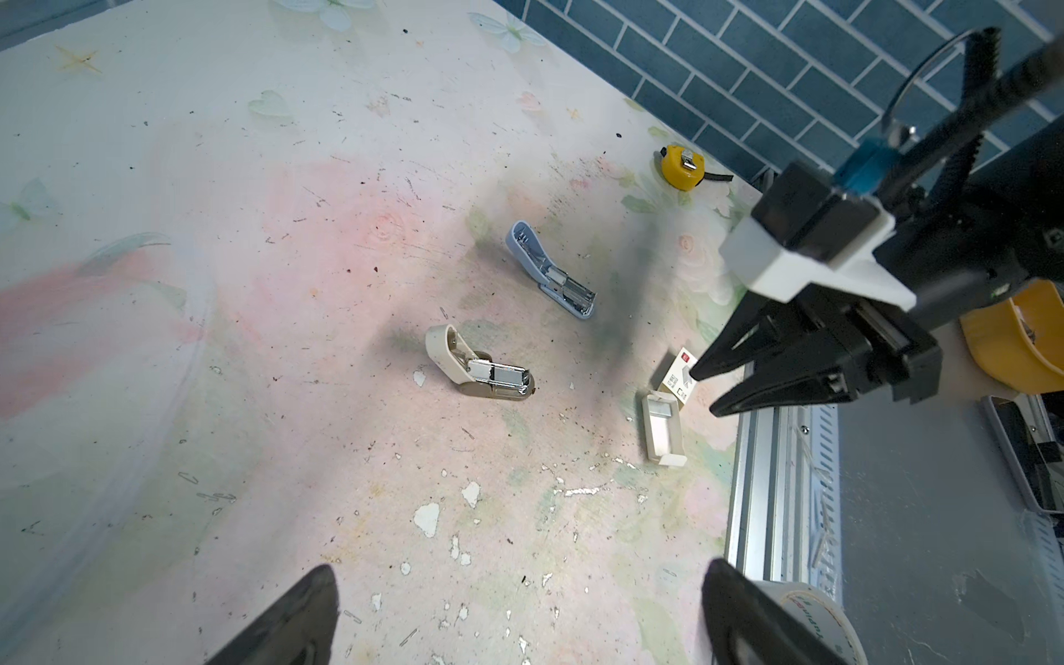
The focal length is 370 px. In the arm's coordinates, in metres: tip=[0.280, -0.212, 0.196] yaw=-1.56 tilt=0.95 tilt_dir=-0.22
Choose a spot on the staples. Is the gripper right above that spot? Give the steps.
Staples: pixel (662, 428)
Spot straight below the gripper: (429, 566)
Offset right in the image ≈ 0.209 m
Offset up in the image ≈ 0.105 m
Image right, in the arm's axes = (cos(yaw), sin(yaw)) = (cos(-1.56), sin(-1.56)) = (0.011, -1.000)
Image up, in the arm's axes = (-sin(yaw), cos(yaw)) = (1.000, 0.011)
Move = offset right × image right + offset up × image up = 0.209 × (0.011, -1.000) + 0.105 × (1.000, 0.011) = (0.107, -0.208) m
Goal = tip + move = (0.280, -0.212) + (0.107, -0.208) = (0.387, -0.420) m
Length of the move = √(0.107² + (-0.208)²) = 0.234 m
Lined up (within 0.02 m)? 0.234 ≥ 0.02, so no
